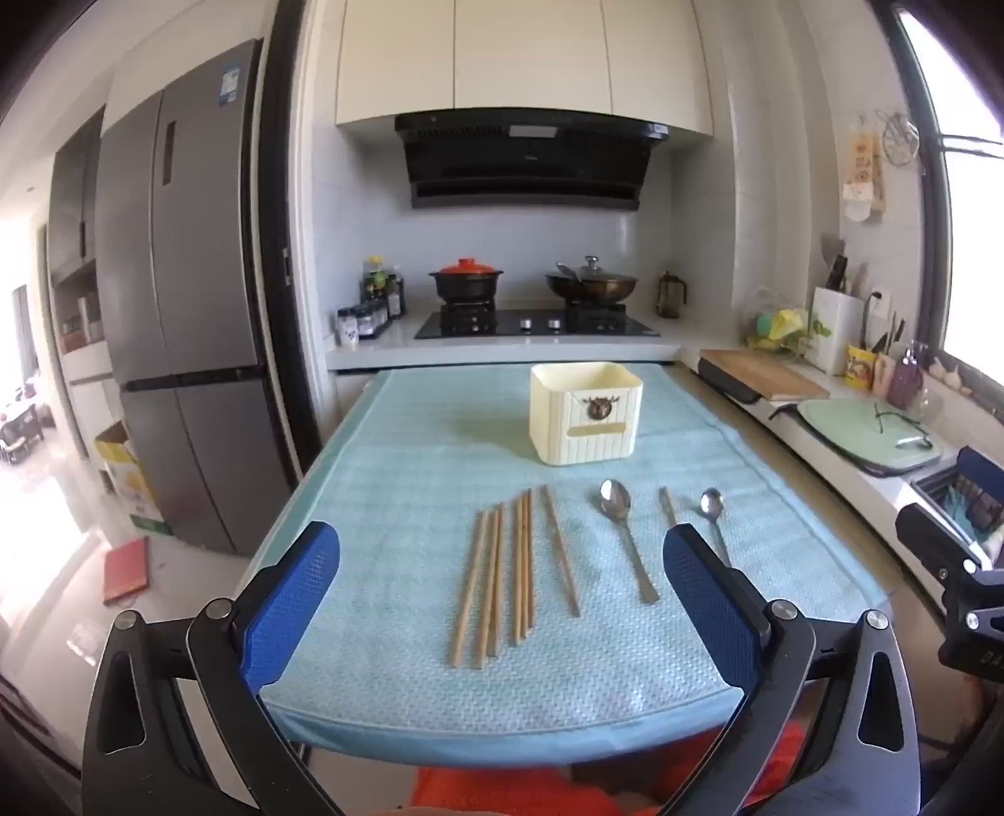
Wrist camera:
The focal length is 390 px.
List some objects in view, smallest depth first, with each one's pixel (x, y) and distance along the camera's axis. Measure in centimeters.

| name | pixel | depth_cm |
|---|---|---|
| metal spoon | [711, 506] | 45.9 |
| metal spoon | [615, 500] | 48.5 |
| cream plastic box | [583, 412] | 55.9 |
| wooden cutting board | [763, 373] | 75.7 |
| black range hood | [454, 157] | 113.0 |
| black pot | [612, 290] | 116.1 |
| black pot | [452, 287] | 119.4 |
| black gas stove | [472, 320] | 122.7 |

